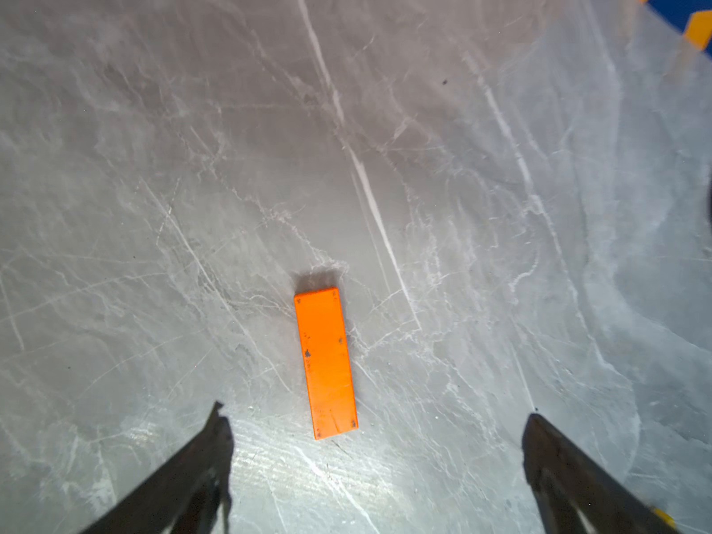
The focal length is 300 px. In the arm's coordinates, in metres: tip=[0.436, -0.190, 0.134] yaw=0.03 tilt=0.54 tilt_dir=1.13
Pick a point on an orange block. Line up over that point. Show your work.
Orange block: pixel (326, 363)
Going straight down, the gripper lands at: (340, 345)
Offset right in the image ≈ -0.009 m
Offset up in the image ≈ -0.011 m
Image right, in the arm's axes = (cos(yaw), sin(yaw)) = (cos(0.03), sin(0.03)) = (1.000, 0.030)
Image up, in the arm's axes = (-sin(yaw), cos(yaw)) = (-0.030, 1.000)
Move = offset right × image right + offset up × image up = -0.009 × (1.000, 0.030) + (-0.011) × (-0.030, 1.000) = (-0.009, -0.011) m
Target = tip + move = (0.436, -0.190) + (-0.009, -0.011) = (0.427, -0.201) m
Distance to move = √((-0.009)² + (-0.011)²) = 0.014 m
Already lined up (within 0.02 m)? 0.014 < 0.02, so yes
